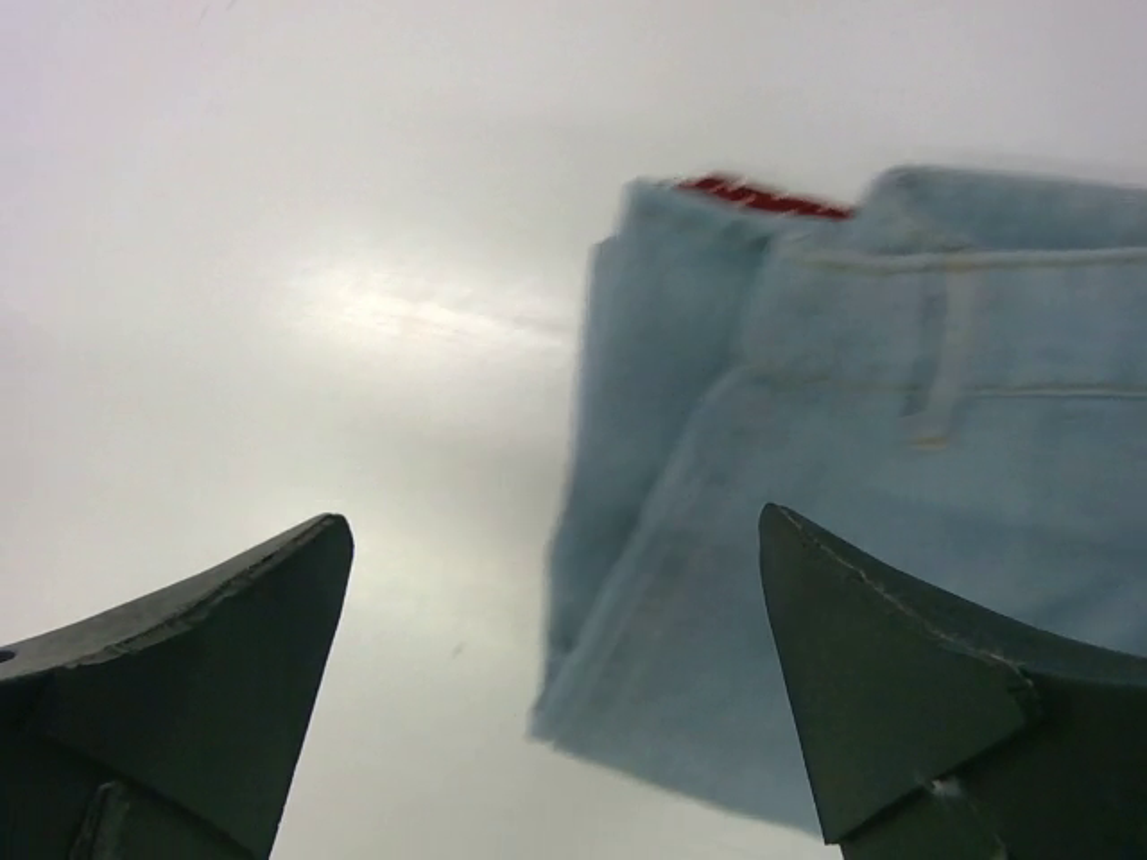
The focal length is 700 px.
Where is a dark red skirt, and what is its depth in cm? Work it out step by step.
Location: (762, 190)
Endpoints: (688, 180), (847, 218)
Span in pixels = sqrt((847 - 688)^2 + (218 - 180)^2) = 163 px
True span ≈ 6.2 cm
Depth = focal length * true span / span in pixels = 700 * 6.2 / 163 = 26.6 cm
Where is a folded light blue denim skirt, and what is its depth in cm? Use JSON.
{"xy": [862, 448], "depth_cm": 24.1}
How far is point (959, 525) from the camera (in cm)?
23.5
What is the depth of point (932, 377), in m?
0.234
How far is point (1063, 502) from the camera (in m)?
0.227
